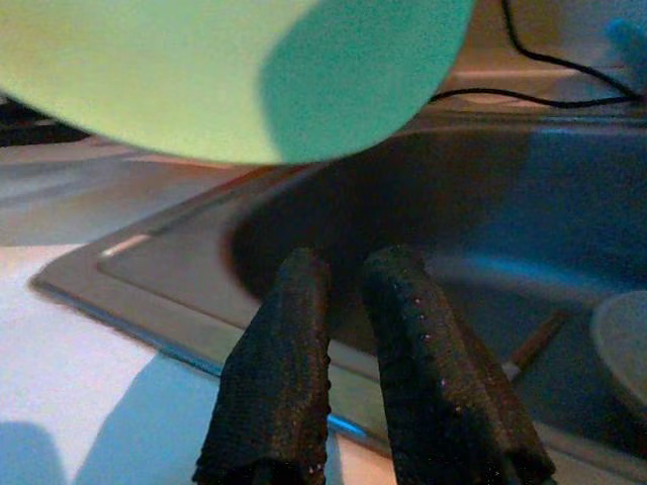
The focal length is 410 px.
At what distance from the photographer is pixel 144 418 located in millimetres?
111

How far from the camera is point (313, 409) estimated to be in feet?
0.196

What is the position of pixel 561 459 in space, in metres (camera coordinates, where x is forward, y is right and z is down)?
(0.083, 0.049, 0.045)

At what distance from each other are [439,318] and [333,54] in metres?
0.159

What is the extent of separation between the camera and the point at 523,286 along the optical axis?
423mm

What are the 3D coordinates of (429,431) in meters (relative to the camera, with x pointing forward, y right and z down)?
(0.061, 0.016, 0.029)

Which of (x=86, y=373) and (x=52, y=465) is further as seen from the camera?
(x=86, y=373)

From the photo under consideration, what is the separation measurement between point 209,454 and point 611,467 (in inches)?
3.14

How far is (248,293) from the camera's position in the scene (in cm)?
15.6

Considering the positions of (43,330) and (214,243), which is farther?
(214,243)

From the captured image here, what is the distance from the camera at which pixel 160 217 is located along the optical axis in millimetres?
233

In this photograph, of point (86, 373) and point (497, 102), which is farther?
point (497, 102)

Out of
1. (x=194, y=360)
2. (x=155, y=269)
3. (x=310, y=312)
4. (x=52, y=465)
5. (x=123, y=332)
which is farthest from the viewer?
(x=155, y=269)

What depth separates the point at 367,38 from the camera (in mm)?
195

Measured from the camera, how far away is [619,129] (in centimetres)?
35.7

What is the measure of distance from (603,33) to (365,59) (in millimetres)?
344

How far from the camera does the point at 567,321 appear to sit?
379 millimetres

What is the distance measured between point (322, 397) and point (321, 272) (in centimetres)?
3.1

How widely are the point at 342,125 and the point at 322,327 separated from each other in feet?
0.445

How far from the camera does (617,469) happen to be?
82mm

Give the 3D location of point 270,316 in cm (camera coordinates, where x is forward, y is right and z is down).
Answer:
(7.3, -0.9, 1.4)

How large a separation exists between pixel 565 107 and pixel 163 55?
1.382 feet

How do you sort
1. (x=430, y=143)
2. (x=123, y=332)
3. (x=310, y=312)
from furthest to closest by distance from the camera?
(x=430, y=143), (x=123, y=332), (x=310, y=312)
